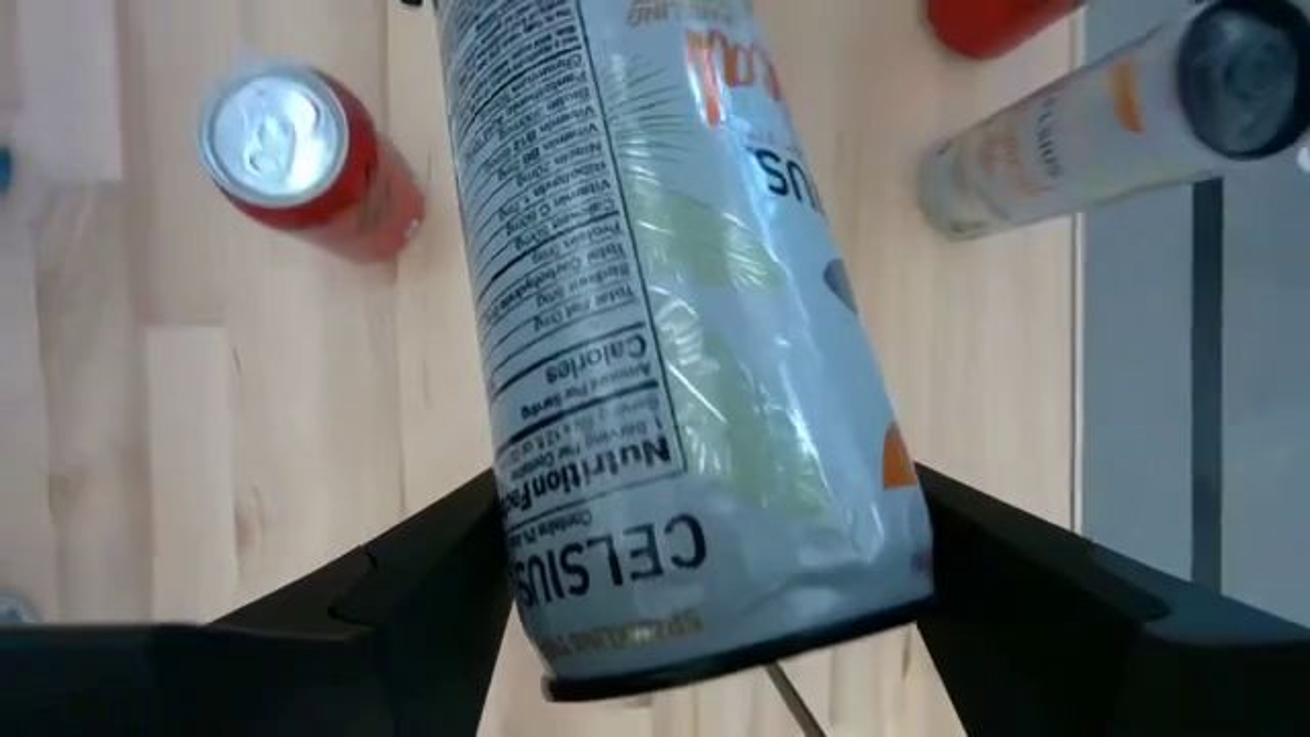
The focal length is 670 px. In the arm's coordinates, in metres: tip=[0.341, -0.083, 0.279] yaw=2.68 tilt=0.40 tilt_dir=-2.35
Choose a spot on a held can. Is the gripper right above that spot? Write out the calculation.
Held can: pixel (676, 349)
Spot straight below the gripper: (714, 484)
Gap right in the picture ≈ -0.012 m
Gap up in the picture ≈ 0.020 m
Picture right, in the arm's axes = (cos(yaw), sin(yaw)) = (cos(2.68), sin(2.68)) = (-0.895, 0.445)
Picture up, in the arm's axes = (-sin(yaw), cos(yaw)) = (-0.445, -0.895)
Move = gap right · picture right + gap up · picture up = -0.012 · (-0.895, 0.445) + 0.020 · (-0.445, -0.895) = (0.002, -0.023) m
Target = tip + move = (0.341, -0.083) + (0.002, -0.023) = (0.343, -0.106) m
Distance to move = √(0.002² + (-0.023)²) = 0.023 m
Lined up (within 0.02 m)? 0.023 ≥ 0.02, so no
